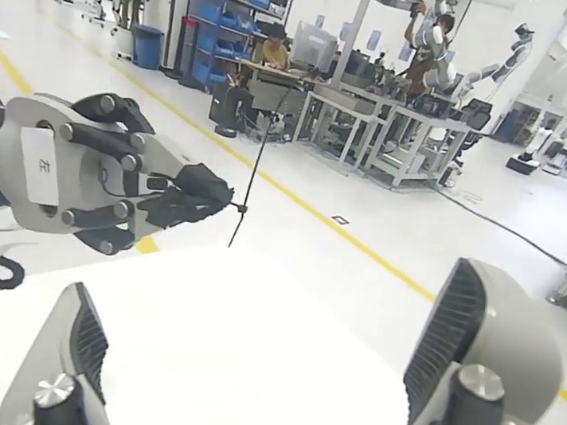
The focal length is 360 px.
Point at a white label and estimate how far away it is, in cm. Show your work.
Pixel: (37, 142)
Edge pixels: (36, 128), (45, 204)
Size in the image = √((45 - 36)² + (204 - 128)²) = 77 px
Actual size ≈ 3.8 cm
Distance = focal length × actual size / size in the image = 360 × 3.8 / 77 = 17.8 cm
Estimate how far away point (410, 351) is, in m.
1.839
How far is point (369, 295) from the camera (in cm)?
216.6
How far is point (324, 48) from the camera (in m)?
4.094
